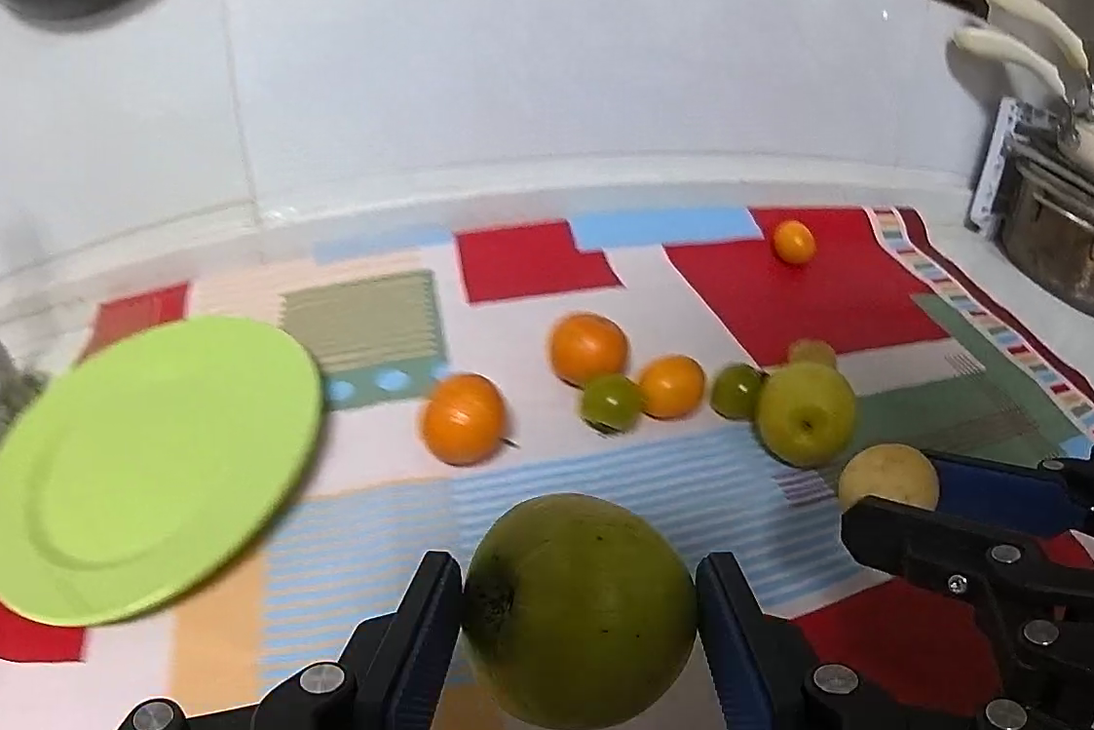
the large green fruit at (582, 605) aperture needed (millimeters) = 45
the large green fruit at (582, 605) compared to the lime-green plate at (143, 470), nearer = large green fruit
